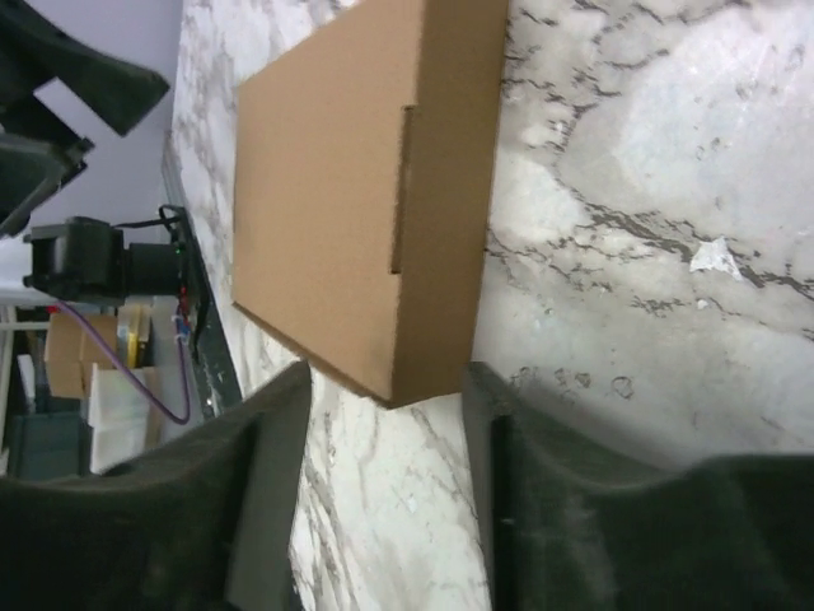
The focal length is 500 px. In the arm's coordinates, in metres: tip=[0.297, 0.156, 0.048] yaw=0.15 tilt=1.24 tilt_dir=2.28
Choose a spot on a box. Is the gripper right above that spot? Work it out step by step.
Box: pixel (369, 127)
Spot straight below the gripper: (415, 367)
Offset right in the image ≈ -0.013 m
Offset up in the image ≈ 0.078 m
Image right, in the arm's axes = (cos(yaw), sin(yaw)) = (cos(0.15), sin(0.15)) = (0.989, 0.149)
Image up, in the arm's axes = (-sin(yaw), cos(yaw)) = (-0.149, 0.989)
Move = offset right × image right + offset up × image up = -0.013 × (0.989, 0.149) + 0.078 × (-0.149, 0.989) = (-0.024, 0.075) m
Target = tip + move = (0.297, 0.156) + (-0.024, 0.075) = (0.273, 0.231) m
Length of the move = √((-0.024)² + 0.075²) = 0.079 m
Lined up (within 0.02 m)? 0.079 ≥ 0.02, so no
